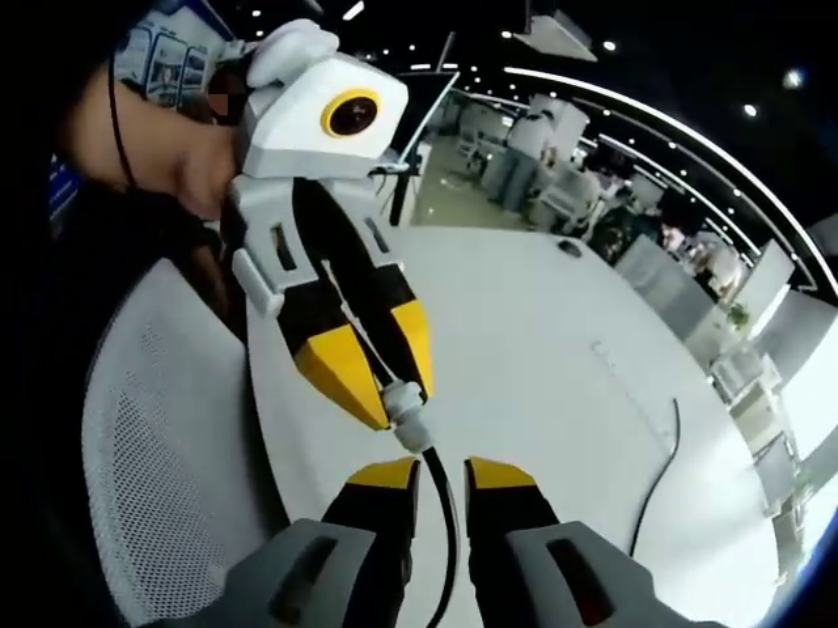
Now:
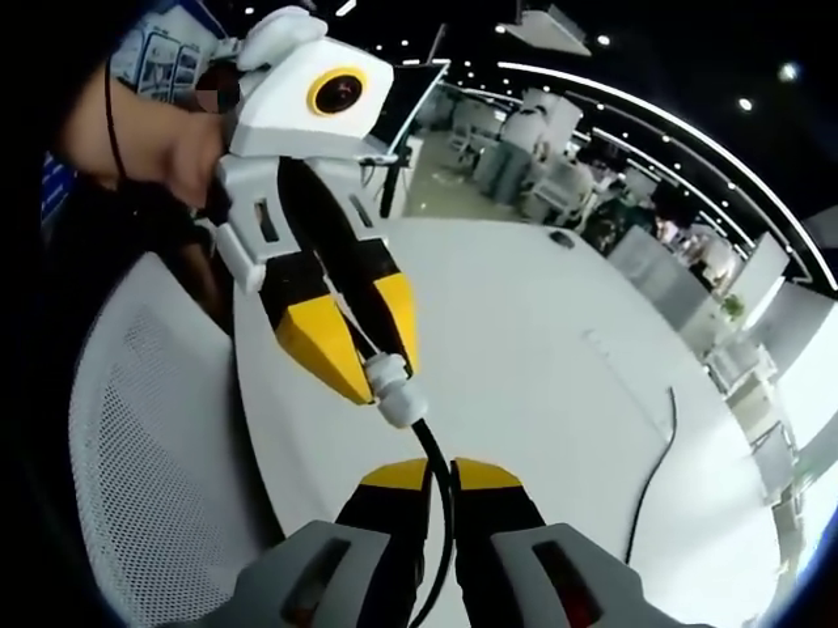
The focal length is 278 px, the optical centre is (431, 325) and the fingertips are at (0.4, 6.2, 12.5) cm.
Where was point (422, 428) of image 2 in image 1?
[431, 453]
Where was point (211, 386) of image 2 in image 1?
[225, 393]
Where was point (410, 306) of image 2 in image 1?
[425, 334]
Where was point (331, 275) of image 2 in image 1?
[349, 302]
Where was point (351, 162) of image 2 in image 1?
[366, 182]
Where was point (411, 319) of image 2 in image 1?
[426, 346]
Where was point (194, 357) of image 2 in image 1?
[208, 364]
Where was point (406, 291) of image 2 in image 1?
[422, 318]
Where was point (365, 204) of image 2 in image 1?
[381, 227]
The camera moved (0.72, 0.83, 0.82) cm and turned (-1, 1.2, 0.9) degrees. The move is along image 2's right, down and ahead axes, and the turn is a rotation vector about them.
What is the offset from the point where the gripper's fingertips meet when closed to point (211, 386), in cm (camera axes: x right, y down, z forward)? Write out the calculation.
Match in image 1: (225, 393)
Lens distortion: too large to triangulate
Estimated depth ≈ 22.4 cm
Right of the camera ≈ -23.7 cm
Down from the camera ≈ 6.6 cm
Offset = (right, down, depth) − fingertips = (-23.7, 6.6, 22.4) − (0.4, 6.2, 12.5) = (-24.1, 0.4, 9.9) cm
Between the fingers? no
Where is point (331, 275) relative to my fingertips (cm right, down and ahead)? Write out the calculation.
Match in image 1: (349, 302)
Lens distortion: too large to triangulate
Estimated depth ≈ 13.5 cm
Right of the camera ≈ -5.1 cm
Down from the camera ≈ -2.6 cm
Offset = (right, down, depth) − fingertips = (-5.1, -2.6, 13.5) − (0.4, 6.2, 12.5) = (-5.5, -8.8, 1.0) cm
Between the fingers? no
